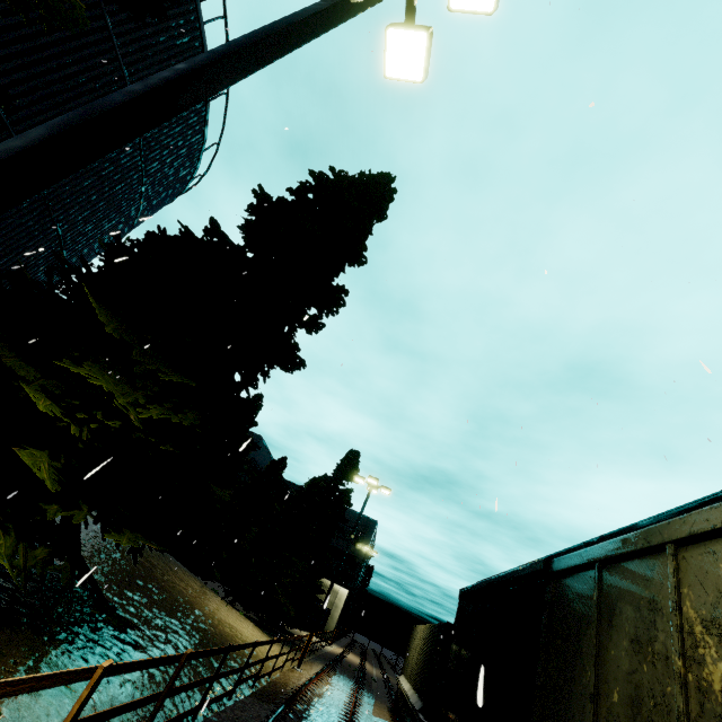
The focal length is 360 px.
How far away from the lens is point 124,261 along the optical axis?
741 centimetres

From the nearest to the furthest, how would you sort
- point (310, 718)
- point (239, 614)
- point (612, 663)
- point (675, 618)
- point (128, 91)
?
point (128, 91), point (675, 618), point (612, 663), point (310, 718), point (239, 614)

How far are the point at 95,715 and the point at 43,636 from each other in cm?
267

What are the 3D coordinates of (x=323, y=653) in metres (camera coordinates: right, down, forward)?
(-3.05, 23.64, 29.16)

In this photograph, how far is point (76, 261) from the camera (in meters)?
11.6

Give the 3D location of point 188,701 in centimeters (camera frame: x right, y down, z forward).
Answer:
(-383, 757, 803)

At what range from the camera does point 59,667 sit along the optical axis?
18.8 feet

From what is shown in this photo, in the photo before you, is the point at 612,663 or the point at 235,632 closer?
the point at 612,663

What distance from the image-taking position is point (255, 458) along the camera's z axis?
1784 inches

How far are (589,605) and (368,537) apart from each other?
52744 mm

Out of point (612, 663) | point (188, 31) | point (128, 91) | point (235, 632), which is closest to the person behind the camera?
point (128, 91)

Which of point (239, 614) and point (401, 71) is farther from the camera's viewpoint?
point (239, 614)

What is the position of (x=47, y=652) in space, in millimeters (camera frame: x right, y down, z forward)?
(-5118, 4768, 5902)

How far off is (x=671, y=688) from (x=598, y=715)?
1.19m

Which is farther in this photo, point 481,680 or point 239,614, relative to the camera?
point 239,614

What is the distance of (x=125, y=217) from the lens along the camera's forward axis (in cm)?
1205

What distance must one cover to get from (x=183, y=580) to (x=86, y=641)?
553 inches

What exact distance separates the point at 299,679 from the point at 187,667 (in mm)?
9572

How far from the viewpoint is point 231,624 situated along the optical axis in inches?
667

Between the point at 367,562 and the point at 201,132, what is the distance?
68.8 metres

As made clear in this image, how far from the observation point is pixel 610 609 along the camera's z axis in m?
4.11

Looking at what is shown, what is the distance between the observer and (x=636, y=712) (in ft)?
10.8

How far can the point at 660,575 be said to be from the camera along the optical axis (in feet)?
11.7
